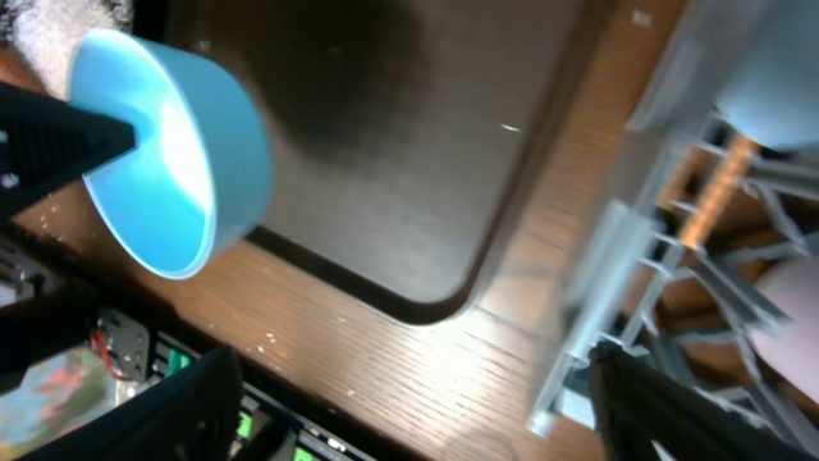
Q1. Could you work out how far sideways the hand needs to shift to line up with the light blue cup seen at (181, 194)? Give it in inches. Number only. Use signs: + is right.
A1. -5.6

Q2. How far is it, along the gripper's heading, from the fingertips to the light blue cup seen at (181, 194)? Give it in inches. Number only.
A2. 6.7

